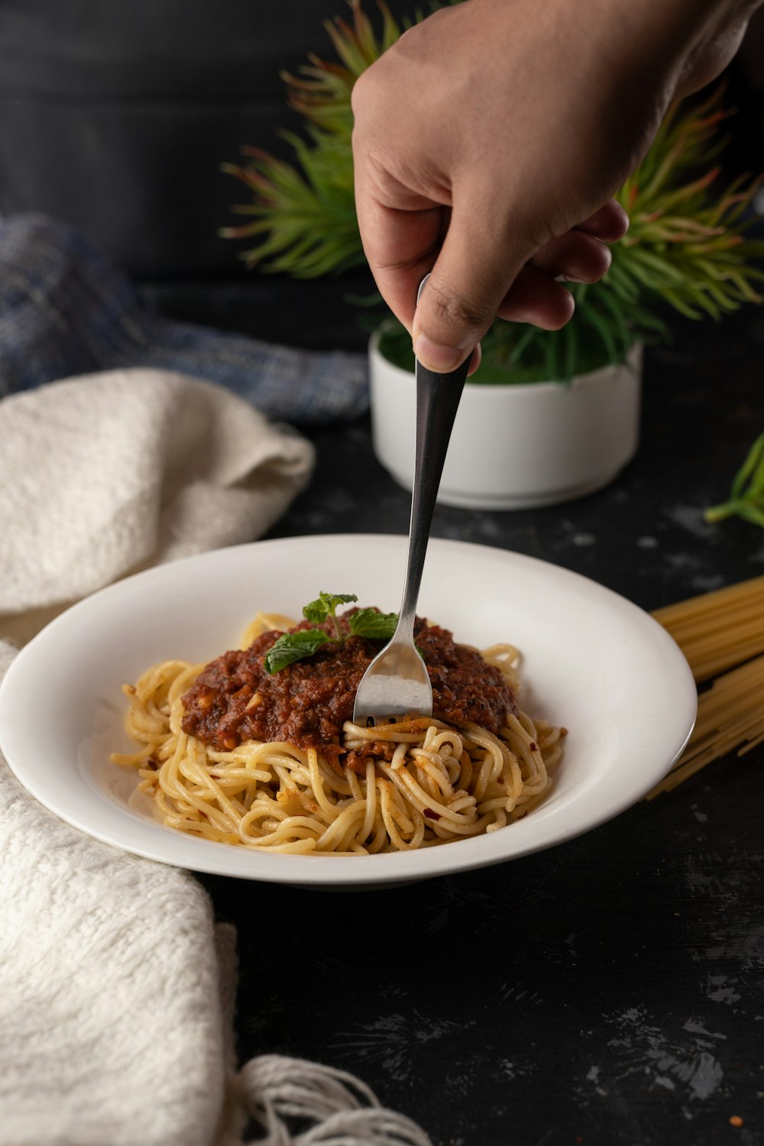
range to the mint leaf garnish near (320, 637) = 26.4 in
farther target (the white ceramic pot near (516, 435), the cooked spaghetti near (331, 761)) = The white ceramic pot
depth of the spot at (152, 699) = 27.9 in
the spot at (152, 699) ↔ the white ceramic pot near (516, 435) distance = 10.5 in
